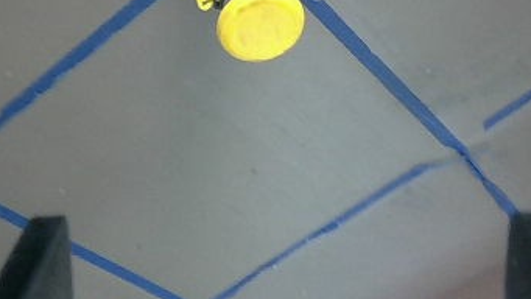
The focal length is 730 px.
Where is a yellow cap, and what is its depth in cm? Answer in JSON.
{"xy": [260, 22], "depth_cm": 30.2}
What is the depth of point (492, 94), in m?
0.469
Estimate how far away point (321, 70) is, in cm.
43.0
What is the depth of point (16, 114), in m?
0.410
